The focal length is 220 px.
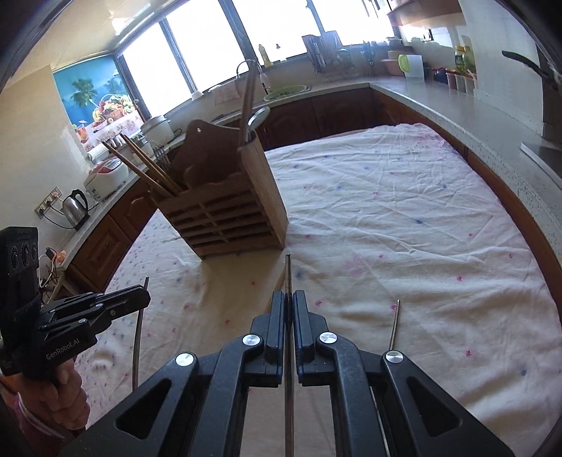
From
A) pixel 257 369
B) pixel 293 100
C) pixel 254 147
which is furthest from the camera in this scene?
pixel 293 100

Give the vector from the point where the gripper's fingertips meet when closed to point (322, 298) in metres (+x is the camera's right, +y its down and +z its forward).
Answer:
(0.037, 0.022, 0.084)

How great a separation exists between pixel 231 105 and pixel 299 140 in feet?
2.716

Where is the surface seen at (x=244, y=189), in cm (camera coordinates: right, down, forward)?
(-4.3, -5.5, 22.1)

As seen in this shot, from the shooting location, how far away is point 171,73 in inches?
57.17

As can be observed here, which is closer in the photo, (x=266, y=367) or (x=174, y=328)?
(x=266, y=367)

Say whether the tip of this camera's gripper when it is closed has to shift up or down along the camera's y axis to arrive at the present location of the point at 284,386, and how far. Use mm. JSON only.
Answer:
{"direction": "down", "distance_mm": 88}

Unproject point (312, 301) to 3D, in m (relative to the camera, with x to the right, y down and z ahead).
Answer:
(0.027, 0.061, 0.215)

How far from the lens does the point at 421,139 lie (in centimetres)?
37.5

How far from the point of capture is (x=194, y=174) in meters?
0.226

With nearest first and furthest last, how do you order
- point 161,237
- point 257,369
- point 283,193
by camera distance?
point 257,369 < point 283,193 < point 161,237

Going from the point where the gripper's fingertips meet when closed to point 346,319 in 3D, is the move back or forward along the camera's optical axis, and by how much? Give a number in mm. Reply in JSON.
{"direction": "forward", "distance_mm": 59}

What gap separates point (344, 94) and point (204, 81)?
4.741ft

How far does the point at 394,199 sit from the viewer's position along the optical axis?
27.7 cm

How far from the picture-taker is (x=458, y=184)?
0.252 meters

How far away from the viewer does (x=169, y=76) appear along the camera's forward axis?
1478 millimetres

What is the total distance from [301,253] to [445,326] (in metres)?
0.185

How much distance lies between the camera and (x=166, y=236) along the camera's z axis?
421mm

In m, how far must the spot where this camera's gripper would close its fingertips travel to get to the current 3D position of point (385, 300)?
0.113

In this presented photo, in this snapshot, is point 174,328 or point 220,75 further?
point 220,75

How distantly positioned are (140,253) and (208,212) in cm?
29.8

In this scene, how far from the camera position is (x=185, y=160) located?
10.32 inches

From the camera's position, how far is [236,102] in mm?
1522

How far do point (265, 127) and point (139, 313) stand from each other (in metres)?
1.236

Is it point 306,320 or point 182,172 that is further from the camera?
point 182,172

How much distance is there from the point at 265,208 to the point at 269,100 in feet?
4.166

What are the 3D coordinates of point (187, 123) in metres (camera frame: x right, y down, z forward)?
(-0.947, -1.138, 1.712)
